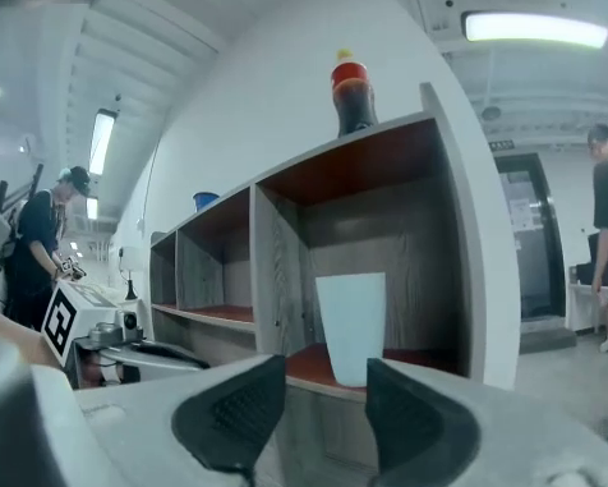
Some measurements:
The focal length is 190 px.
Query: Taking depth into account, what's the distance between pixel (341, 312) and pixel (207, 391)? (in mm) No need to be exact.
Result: about 142 mm
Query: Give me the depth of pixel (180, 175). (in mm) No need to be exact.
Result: about 893 mm
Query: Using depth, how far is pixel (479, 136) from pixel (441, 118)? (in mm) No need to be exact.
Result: about 161 mm
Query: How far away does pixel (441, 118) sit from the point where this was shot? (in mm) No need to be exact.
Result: about 141 mm
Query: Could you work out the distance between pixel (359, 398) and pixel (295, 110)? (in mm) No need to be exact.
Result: about 585 mm
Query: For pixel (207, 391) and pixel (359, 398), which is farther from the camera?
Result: pixel (359, 398)
